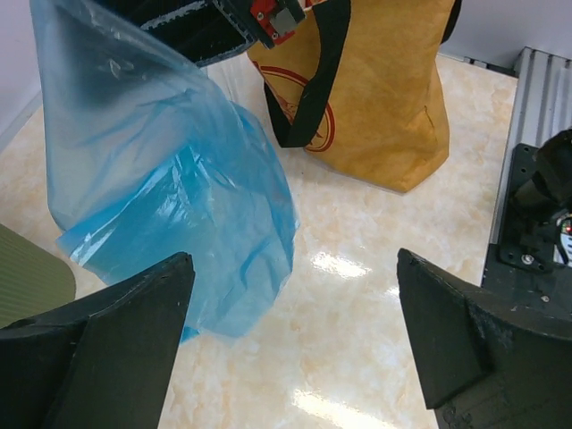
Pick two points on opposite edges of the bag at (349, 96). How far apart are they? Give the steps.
Actual size ≈ 22.9 cm
Endpoints: (266, 96), (441, 96)
Size in pixels = 441 - 266 = 175 px
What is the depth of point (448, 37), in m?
0.407
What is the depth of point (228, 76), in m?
0.578
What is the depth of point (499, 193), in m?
0.507
